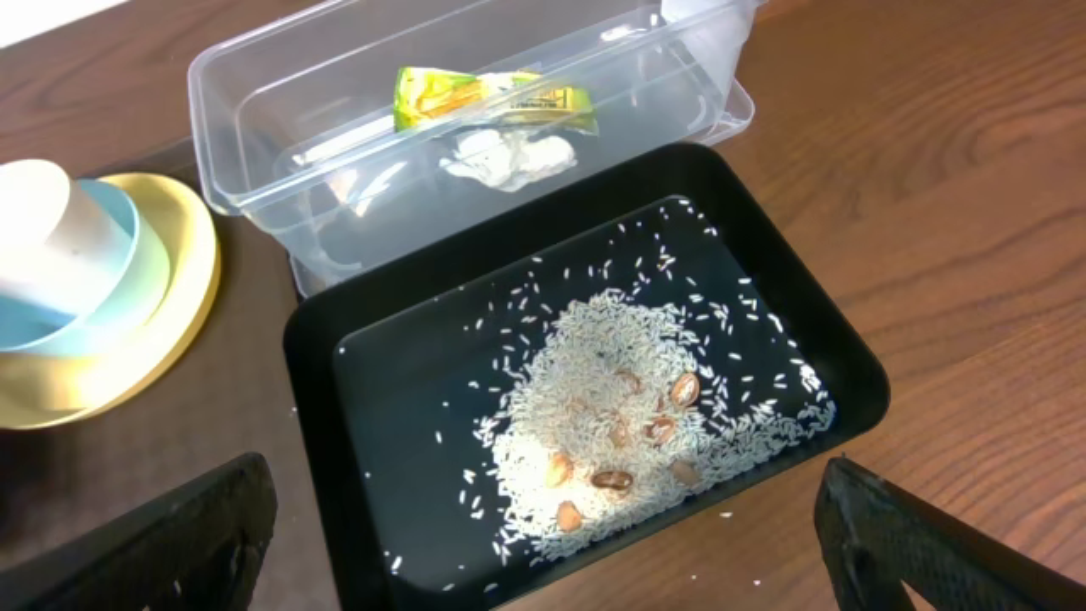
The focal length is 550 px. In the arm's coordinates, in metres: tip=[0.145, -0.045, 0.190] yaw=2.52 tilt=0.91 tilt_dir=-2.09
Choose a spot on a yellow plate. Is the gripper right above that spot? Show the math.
Yellow plate: pixel (58, 391)
Spot straight below the gripper: (592, 555)
Error right in the image ≈ -0.327 m
Error up in the image ≈ 0.093 m
Image right, in the arm's axes = (cos(yaw), sin(yaw)) = (cos(2.52), sin(2.52)) = (-0.813, 0.582)
Image up, in the arm's axes = (-sin(yaw), cos(yaw)) = (-0.582, -0.813)
Move = error right × image right + error up × image up = -0.327 × (-0.813, 0.582) + 0.093 × (-0.582, -0.813) = (0.212, -0.266) m
Goal = tip + move = (0.145, -0.045) + (0.212, -0.266) = (0.357, -0.311) m
Length of the move = √(0.212² + (-0.266)²) = 0.340 m
Lined up (within 0.02 m)? 0.340 ≥ 0.02, so no
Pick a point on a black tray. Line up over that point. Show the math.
Black tray: pixel (386, 347)
Spot straight below the gripper: (592, 555)
Error right in the image ≈ -0.119 m
Error up in the image ≈ 0.115 m
Image right, in the arm's axes = (cos(yaw), sin(yaw)) = (cos(2.52), sin(2.52)) = (-0.813, 0.582)
Image up, in the arm's axes = (-sin(yaw), cos(yaw)) = (-0.582, -0.813)
Move = error right × image right + error up × image up = -0.119 × (-0.813, 0.582) + 0.115 × (-0.582, -0.813) = (0.030, -0.163) m
Goal = tip + move = (0.145, -0.045) + (0.030, -0.163) = (0.175, -0.208) m
Length of the move = √(0.030² + (-0.163)²) = 0.166 m
Lined up before the move (within 0.02 m)? 0.166 ≥ 0.02, so no
